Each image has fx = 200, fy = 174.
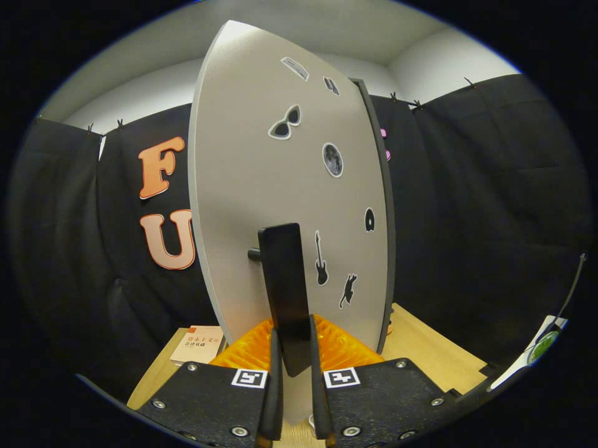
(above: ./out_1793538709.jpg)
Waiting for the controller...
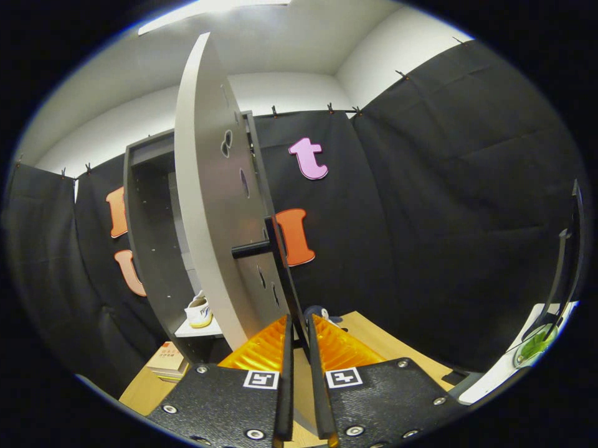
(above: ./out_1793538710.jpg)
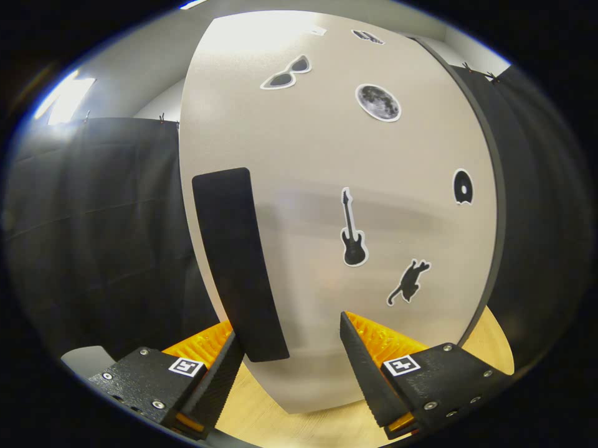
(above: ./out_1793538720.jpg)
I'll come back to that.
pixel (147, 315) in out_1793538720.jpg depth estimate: 0.68 metres
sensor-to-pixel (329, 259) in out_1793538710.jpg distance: 0.93 metres
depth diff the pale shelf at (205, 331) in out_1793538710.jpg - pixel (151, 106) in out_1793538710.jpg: -0.46 metres
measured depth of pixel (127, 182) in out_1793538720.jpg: 0.68 metres
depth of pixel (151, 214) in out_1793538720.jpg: 0.80 metres
